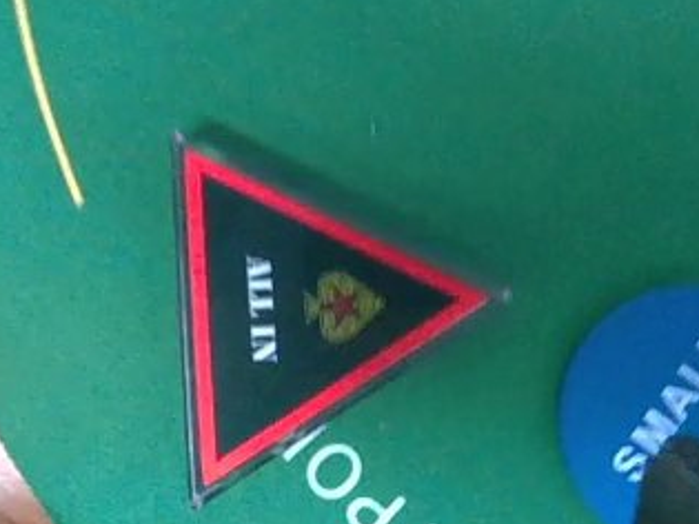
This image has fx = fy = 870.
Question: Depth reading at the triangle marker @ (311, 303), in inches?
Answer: 6.4 inches

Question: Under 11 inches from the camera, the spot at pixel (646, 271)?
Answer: Yep

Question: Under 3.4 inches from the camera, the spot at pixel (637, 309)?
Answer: Nope

